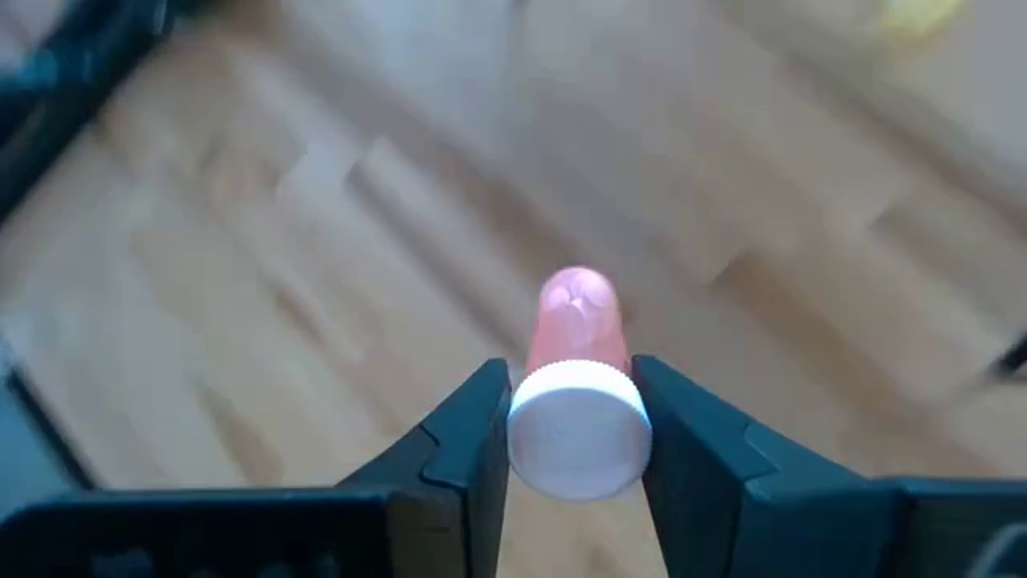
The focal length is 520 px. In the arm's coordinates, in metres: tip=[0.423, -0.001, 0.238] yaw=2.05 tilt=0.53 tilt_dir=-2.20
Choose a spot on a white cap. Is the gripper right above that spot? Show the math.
White cap: pixel (580, 432)
Where the gripper would land: (573, 377)
Error right in the picture ≈ 0.005 m
Error up in the picture ≈ -0.007 m
Picture right, in the arm's axes = (cos(yaw), sin(yaw)) = (cos(2.05), sin(2.05)) = (-0.461, 0.887)
Picture up, in the arm's axes = (-sin(yaw), cos(yaw)) = (-0.887, -0.461)
Move = error right × picture right + error up × picture up = 0.005 × (-0.461, 0.887) + (-0.007) × (-0.887, -0.461) = (0.004, 0.008) m
Target = tip + move = (0.423, -0.001) + (0.004, 0.008) = (0.427, 0.007) m
Distance to move = √(0.004² + 0.008²) = 0.009 m
Lined up (within 0.02 m)? 0.009 < 0.02, so yes
